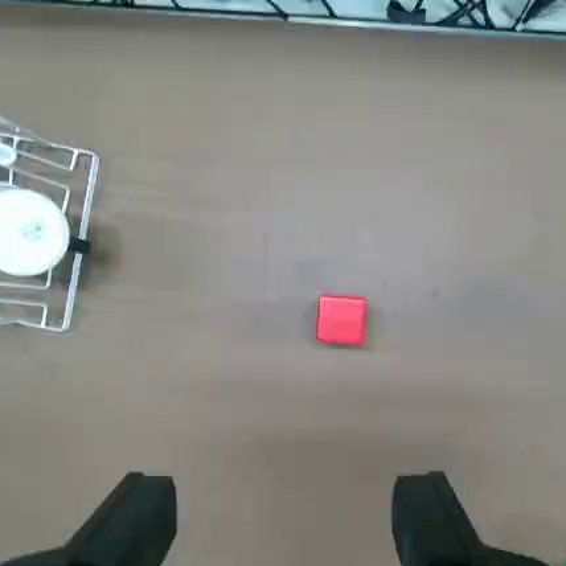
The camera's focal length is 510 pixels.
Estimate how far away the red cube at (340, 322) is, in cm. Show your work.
Physical span ≈ 5.5 cm
Opposite edges: (339, 344), (342, 296)
Span in the image = √((342 − 339)² + (344 − 296)²) = 48 px
Depth = focal length × physical span / span in the image = 510 × 5.5 / 48 = 58.4 cm
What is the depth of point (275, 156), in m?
0.64
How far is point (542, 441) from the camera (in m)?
0.64
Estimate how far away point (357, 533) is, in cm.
65.2
